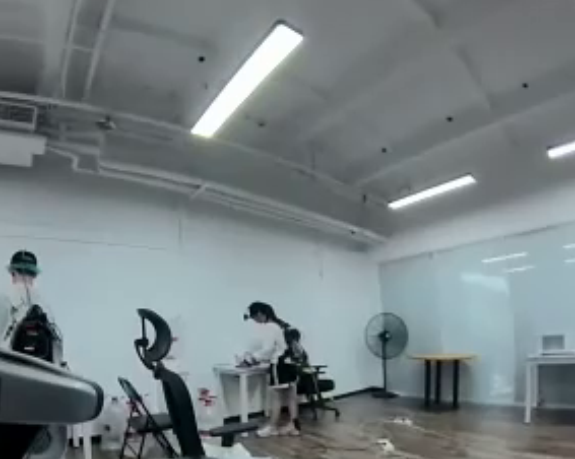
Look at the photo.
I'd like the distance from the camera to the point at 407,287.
5.4 meters

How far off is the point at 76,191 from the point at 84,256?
0.8 meters

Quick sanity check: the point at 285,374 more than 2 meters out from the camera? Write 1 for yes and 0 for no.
1

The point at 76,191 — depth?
2.9 meters

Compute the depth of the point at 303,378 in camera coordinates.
3.5 meters

